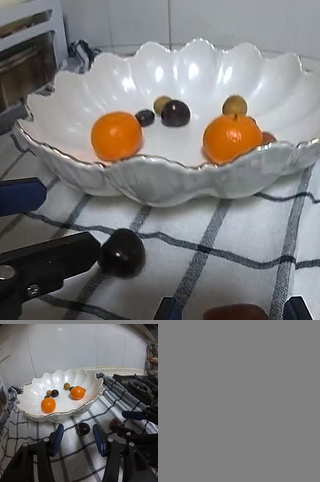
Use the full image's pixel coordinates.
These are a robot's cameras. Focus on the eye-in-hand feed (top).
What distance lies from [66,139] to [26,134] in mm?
67

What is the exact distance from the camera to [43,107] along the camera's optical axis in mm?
270

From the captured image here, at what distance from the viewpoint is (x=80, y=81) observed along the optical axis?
0.323 metres

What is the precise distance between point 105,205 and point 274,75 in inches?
9.18

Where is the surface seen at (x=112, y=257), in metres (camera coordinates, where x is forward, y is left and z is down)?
(0.161, 0.028, 0.053)

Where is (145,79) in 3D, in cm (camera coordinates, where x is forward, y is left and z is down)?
(35.8, 2.1, -9.8)

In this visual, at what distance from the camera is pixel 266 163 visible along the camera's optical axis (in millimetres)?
149

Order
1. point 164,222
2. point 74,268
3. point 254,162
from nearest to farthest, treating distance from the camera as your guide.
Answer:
1. point 74,268
2. point 254,162
3. point 164,222

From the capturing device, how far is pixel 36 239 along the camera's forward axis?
0.206 meters

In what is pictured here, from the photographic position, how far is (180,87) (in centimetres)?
35.8

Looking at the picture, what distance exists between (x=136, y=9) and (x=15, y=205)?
14.37 inches

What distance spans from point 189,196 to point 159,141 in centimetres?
11.4

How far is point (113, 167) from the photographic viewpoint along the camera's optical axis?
0.492 feet

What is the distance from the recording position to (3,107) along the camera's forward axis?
407 millimetres

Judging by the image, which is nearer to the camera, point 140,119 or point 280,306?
point 280,306

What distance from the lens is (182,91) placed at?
35.5 cm

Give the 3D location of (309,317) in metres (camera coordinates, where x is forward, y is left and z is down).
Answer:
(0.082, -0.050, 0.053)

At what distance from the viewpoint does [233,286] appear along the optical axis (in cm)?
15.2

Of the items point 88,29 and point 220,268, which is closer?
point 220,268

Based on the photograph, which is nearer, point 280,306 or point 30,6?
point 280,306

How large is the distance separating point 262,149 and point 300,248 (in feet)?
0.247

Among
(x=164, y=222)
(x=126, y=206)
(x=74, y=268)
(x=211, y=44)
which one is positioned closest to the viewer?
(x=74, y=268)

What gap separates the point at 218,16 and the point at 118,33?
0.165 m
